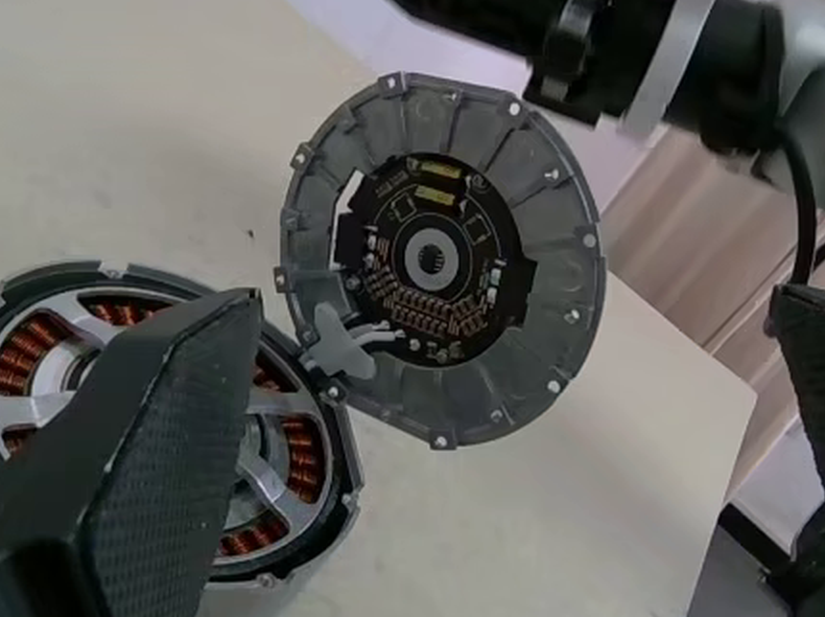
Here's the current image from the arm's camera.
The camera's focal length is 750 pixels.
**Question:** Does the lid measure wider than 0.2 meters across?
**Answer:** no

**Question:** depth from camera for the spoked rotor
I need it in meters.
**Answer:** 0.169

